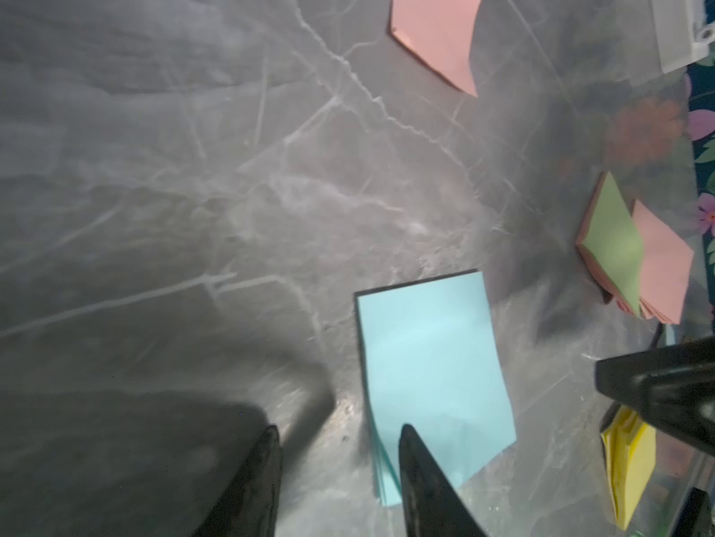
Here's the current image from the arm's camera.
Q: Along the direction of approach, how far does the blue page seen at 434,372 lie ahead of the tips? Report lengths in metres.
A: Around 0.037 m forward.
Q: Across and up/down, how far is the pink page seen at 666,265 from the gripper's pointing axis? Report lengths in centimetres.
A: Go 29.6 cm right and 3.2 cm down.
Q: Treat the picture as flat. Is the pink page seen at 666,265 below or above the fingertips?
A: In the picture, the pink page seen at 666,265 is above the fingertips.
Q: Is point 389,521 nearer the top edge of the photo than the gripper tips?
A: No.
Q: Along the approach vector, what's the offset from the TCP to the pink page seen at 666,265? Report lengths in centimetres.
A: It's 18.4 cm.
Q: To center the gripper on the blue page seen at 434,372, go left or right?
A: Right, judging by the image.
